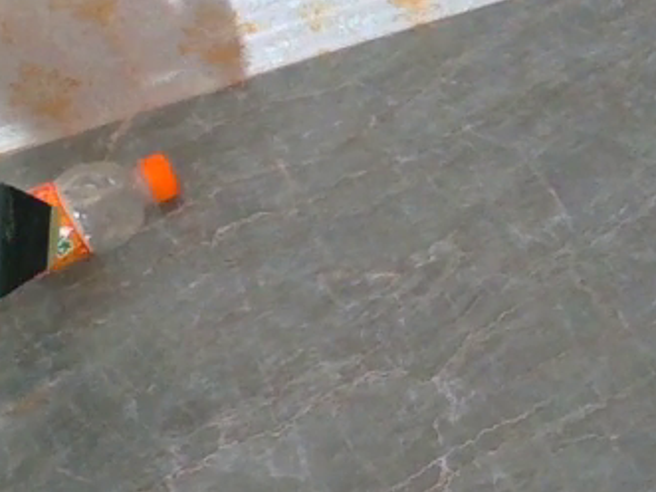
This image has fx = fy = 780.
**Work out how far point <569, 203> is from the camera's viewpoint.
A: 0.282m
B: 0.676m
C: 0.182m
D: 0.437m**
D

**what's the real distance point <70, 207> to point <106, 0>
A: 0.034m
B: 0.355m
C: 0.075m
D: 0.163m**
D

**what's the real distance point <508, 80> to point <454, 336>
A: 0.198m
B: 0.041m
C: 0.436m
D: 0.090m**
A

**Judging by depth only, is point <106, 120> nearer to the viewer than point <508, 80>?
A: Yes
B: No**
B

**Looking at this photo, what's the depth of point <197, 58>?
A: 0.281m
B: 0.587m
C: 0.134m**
B

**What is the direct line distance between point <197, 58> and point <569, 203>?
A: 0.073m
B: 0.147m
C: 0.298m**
C

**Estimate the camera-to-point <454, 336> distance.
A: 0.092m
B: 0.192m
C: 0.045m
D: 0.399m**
D

